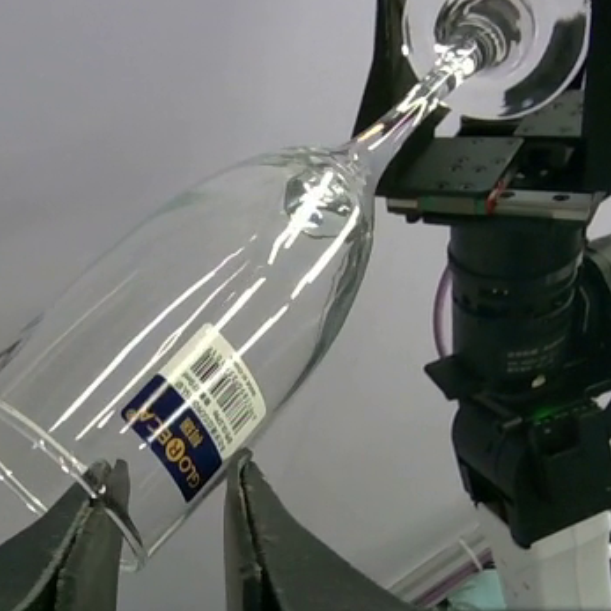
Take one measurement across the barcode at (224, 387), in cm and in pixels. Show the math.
True span: about 1.7 cm
Edge pixels: (200, 354), (249, 421)
Apparent span = sqrt((249 - 200)^2 + (421 - 354)^2) = 83 px
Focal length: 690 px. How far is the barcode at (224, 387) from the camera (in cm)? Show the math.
Distance from the camera = focal length * true span / apparent span = 690 * 1.7 / 83 = 14.1 cm
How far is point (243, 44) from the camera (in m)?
0.549
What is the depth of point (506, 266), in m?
0.306
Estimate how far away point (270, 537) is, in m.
0.101
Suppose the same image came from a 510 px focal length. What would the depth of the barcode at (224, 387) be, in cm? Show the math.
Distance from the camera = focal length * true span / apparent span = 510 * 1.7 / 83 = 10.4 cm
